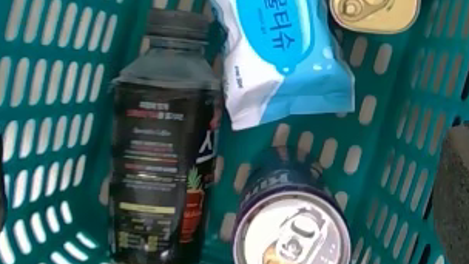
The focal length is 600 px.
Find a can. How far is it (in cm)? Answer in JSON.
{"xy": [289, 235], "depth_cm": 27.7}
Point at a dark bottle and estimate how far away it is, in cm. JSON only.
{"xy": [165, 94], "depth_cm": 36.0}
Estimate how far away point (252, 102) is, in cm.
38.5
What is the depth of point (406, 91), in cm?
39.5
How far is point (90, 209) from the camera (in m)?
0.424
